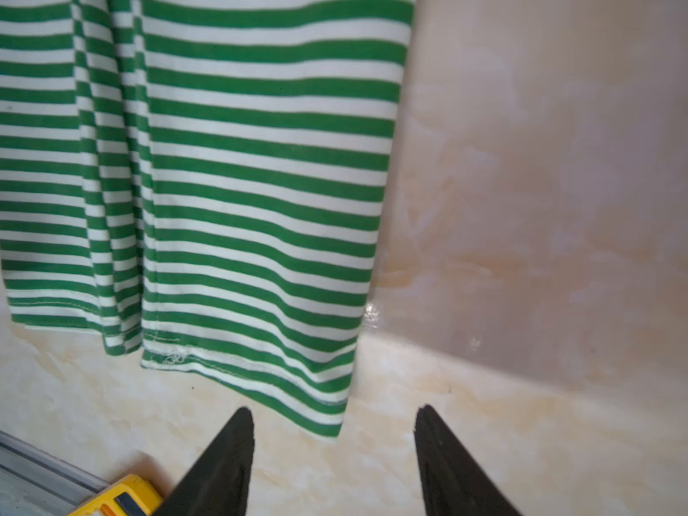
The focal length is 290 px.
Q1. Tell me the distance between the striped garment at (198, 156) and the spot at pixel (429, 200).
A1. About 8.8 cm

Q2. Is the striped garment at (198, 156) more distant from the camera than 5.8 cm? Reply YES or NO.
A2. YES

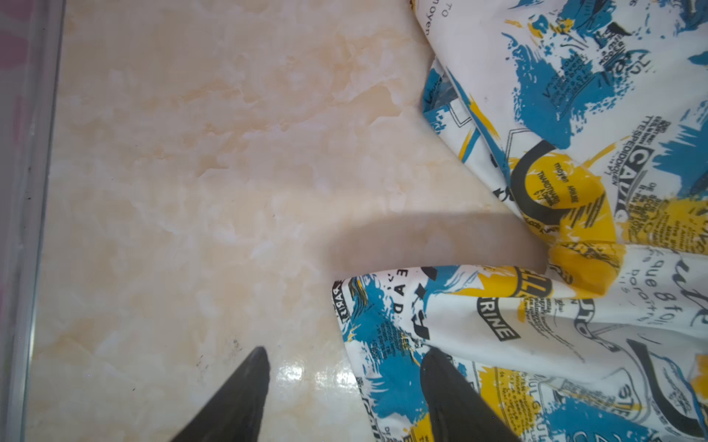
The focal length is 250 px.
Q3. Tell me the distance between the spot at pixel (620, 401) and the spot at pixel (254, 272).
A3. About 26.3 cm

Q4. Is the cloth at (574, 306) more distant from the camera than 10 cm? Reply YES or NO.
A4. YES

